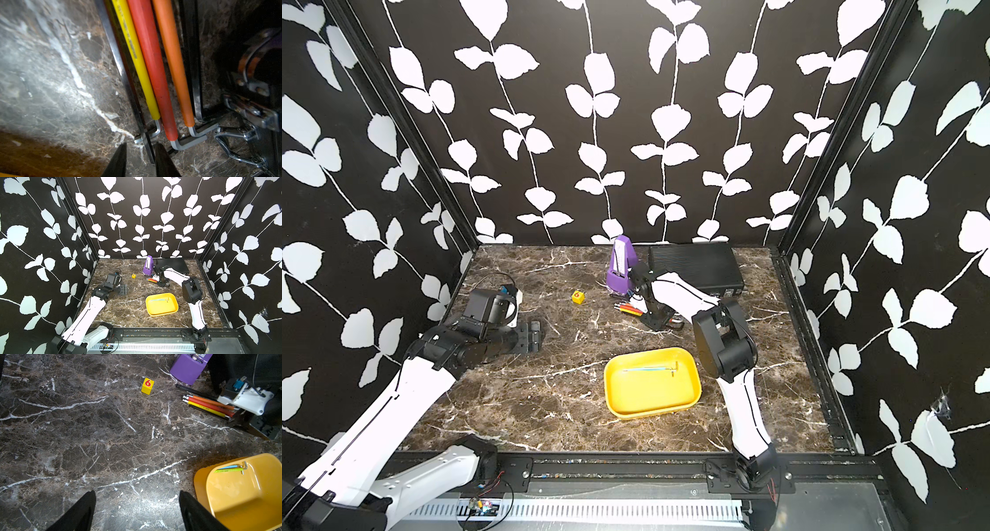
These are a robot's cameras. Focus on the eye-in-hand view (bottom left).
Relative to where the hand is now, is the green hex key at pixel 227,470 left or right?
Right for the green hex key at pixel 227,470.

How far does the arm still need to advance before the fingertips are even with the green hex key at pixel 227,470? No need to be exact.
17 cm ahead.

